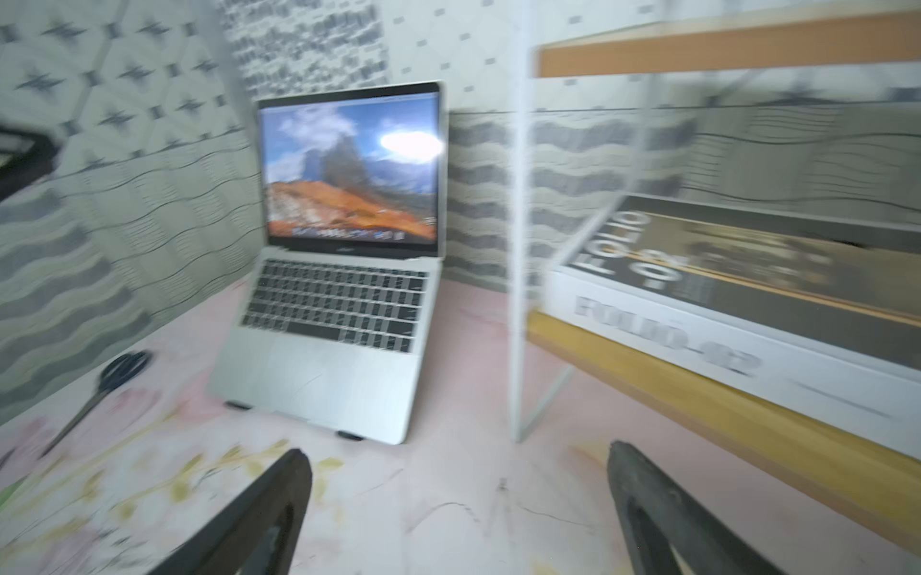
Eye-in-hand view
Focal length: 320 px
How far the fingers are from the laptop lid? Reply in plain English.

Approximately 43.7 centimetres.

